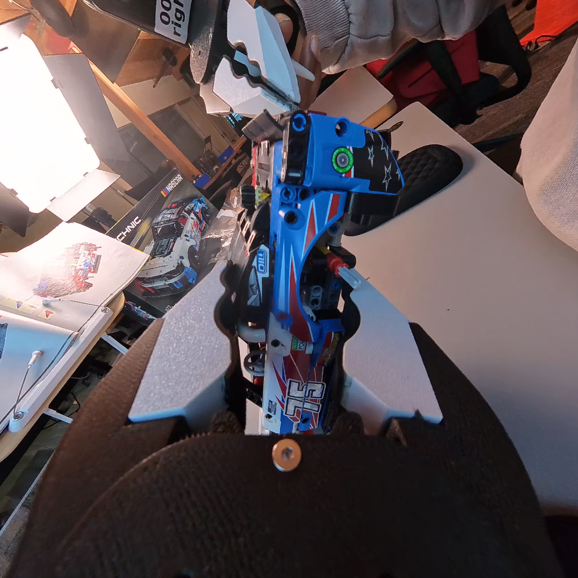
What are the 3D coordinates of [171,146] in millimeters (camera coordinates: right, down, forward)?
(-1871, -2274, 3869)

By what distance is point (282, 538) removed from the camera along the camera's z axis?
0.04 meters

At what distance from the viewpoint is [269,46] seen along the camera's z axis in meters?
0.15

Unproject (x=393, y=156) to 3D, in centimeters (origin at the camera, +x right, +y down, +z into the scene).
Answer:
(4.2, -5.3, 9.8)

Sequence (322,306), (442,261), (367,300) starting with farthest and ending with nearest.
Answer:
(442,261) > (322,306) > (367,300)

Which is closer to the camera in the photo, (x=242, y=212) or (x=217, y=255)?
(x=242, y=212)

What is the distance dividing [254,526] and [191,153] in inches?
217.00

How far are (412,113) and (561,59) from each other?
180.7 centimetres

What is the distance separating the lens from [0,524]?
2.27 metres

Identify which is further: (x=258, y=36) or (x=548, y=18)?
(x=548, y=18)

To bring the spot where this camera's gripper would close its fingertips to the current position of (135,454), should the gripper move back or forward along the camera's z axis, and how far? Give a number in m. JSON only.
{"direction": "back", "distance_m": 0.099}

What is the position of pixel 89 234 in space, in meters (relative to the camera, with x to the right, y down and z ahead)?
(-0.468, -0.127, 0.568)

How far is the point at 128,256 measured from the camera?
58.4 cm

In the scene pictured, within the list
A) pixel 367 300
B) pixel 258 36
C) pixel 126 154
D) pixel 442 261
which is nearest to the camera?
pixel 367 300

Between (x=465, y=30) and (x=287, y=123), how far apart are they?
33.4 centimetres

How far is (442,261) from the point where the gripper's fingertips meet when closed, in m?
0.19

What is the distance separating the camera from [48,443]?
2781 mm

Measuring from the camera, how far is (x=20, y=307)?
410 millimetres

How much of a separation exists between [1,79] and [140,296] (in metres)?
0.44

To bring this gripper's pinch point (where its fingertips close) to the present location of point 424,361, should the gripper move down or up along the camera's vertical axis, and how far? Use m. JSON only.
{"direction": "down", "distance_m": 0.037}

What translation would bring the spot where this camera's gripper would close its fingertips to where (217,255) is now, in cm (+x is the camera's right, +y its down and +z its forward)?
(-22.5, -9.3, 61.5)

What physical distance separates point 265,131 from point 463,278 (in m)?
0.22

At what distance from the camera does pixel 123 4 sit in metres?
0.18

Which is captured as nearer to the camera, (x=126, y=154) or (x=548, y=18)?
(x=126, y=154)

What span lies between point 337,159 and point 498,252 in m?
0.22

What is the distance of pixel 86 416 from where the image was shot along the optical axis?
2.37 inches

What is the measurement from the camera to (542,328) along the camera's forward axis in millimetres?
171
